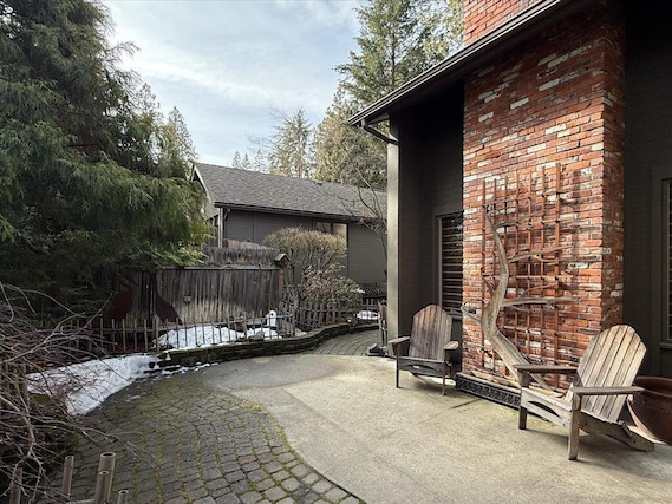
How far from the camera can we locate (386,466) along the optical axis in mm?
2941

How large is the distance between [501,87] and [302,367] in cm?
479

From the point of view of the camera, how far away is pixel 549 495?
2.58 meters

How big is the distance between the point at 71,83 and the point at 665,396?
7513 millimetres

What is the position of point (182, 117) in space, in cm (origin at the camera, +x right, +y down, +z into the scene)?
(-1101, -963, 2654)

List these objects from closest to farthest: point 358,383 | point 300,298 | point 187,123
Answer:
point 358,383, point 300,298, point 187,123

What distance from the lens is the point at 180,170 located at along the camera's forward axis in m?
5.93

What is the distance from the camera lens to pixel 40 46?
460cm

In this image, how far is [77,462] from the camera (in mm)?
3152

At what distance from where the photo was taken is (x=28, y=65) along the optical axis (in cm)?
461

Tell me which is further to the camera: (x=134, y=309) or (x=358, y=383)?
(x=134, y=309)

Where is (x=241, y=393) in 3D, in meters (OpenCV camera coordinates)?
(-1.20, 1.79, 4.69)

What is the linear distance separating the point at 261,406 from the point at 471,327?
9.30 ft

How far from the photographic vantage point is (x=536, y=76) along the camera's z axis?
4261 millimetres

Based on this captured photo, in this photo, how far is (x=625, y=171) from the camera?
4.02 metres

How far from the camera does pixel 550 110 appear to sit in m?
4.12

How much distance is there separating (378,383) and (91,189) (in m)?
4.46

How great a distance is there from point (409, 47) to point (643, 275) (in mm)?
14660

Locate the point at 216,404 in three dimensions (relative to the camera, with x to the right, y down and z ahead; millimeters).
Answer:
(-1396, 1778, 4334)

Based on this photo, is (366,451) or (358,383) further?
(358,383)

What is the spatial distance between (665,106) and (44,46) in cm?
706

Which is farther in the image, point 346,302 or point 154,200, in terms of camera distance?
point 346,302

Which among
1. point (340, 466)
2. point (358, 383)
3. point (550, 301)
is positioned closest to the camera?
point (340, 466)
